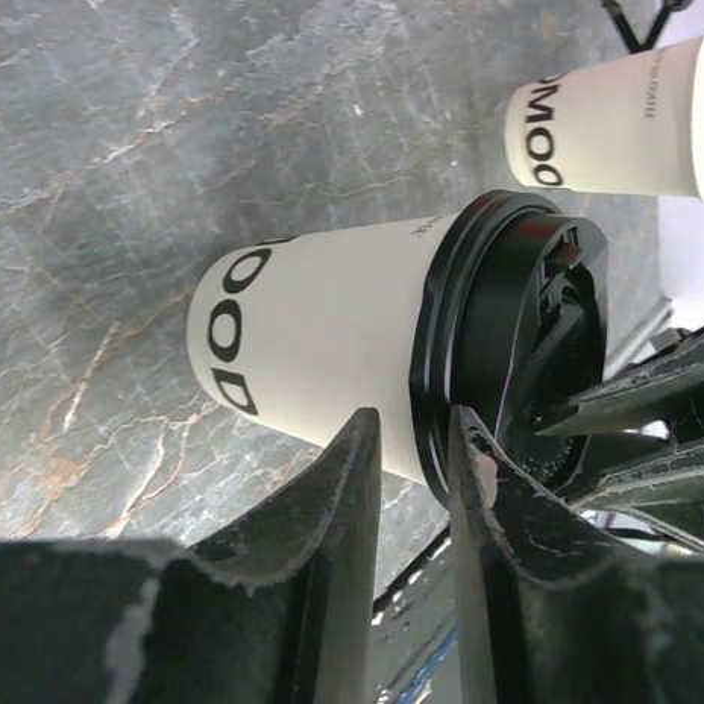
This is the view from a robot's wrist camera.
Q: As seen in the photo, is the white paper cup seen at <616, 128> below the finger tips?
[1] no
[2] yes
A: [1]
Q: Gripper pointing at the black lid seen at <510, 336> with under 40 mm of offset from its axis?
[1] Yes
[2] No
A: [1]
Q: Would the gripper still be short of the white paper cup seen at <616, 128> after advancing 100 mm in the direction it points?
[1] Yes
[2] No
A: [1]
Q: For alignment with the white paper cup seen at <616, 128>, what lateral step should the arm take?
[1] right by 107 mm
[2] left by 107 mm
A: [1]
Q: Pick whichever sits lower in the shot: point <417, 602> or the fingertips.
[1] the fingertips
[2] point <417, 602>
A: [2]
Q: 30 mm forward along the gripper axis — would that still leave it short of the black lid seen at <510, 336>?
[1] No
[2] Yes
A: [1]
